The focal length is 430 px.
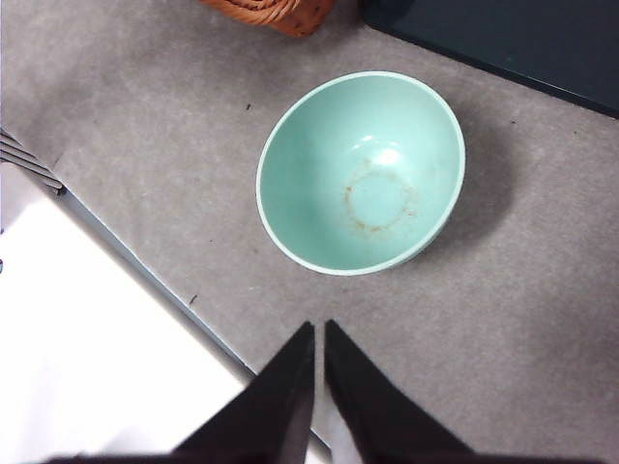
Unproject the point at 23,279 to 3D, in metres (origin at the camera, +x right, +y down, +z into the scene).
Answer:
(-0.264, 0.044, 0.395)

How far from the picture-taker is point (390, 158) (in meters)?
0.28

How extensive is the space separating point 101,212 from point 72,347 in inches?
4.50

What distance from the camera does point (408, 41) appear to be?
1.025 feet

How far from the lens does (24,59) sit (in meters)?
0.49

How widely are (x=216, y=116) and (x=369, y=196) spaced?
157mm

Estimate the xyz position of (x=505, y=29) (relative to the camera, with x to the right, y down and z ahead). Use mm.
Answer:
(122, -130, 284)

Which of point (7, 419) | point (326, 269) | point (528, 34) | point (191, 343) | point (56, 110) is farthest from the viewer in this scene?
point (56, 110)

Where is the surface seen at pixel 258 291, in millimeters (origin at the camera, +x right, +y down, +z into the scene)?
(-41, 43, 305)

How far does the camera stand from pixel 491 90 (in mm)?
280

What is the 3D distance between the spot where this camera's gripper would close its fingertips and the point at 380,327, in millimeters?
152

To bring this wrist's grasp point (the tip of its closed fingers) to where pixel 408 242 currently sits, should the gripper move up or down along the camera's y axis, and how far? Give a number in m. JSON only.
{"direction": "up", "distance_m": 0.023}

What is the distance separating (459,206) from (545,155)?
56 millimetres

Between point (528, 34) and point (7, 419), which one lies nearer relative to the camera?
point (528, 34)

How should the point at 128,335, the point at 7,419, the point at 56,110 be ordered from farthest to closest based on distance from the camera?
the point at 56,110
the point at 7,419
the point at 128,335

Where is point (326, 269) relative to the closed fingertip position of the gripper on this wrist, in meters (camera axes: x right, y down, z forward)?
(0.004, -0.010, 0.103)

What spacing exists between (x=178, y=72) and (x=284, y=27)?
4.60 inches

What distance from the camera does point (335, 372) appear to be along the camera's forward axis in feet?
0.30

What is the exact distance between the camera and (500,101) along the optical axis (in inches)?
10.87

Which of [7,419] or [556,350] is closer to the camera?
[556,350]

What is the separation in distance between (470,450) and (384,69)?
0.951 ft

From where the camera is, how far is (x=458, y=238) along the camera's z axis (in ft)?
0.87

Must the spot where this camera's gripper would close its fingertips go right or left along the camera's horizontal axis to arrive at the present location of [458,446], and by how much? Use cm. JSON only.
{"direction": "right", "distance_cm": 2.1}

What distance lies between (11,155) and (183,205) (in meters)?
0.24

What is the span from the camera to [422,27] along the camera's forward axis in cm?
30.6

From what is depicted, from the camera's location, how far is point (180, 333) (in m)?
0.32
